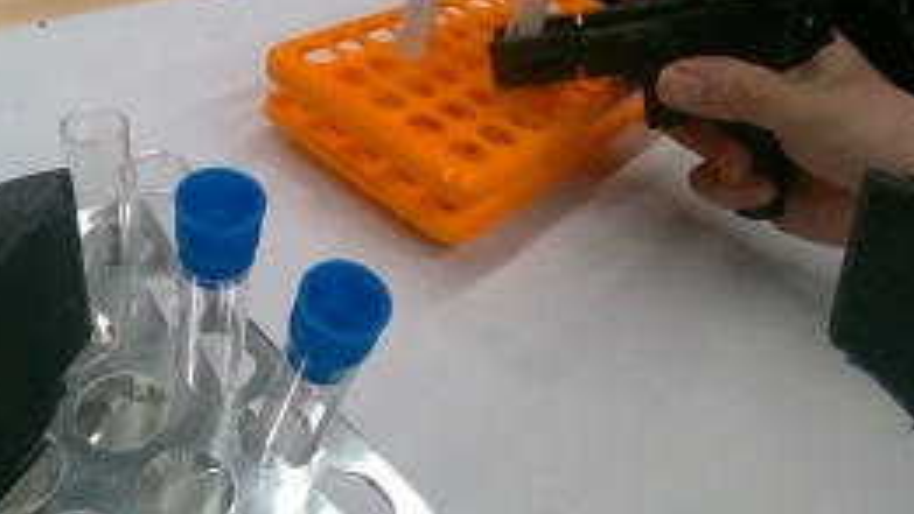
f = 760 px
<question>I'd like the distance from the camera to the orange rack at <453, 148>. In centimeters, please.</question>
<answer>32.1cm, roughly.</answer>
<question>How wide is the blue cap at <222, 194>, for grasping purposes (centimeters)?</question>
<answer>Maybe 1.4cm.</answer>
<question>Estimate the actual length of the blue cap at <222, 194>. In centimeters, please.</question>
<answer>Looks like 2.0cm.</answer>
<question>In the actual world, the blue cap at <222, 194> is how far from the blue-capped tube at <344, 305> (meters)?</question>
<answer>Best guess: 0.031m.</answer>
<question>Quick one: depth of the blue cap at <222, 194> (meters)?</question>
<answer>0.141m from the camera.</answer>
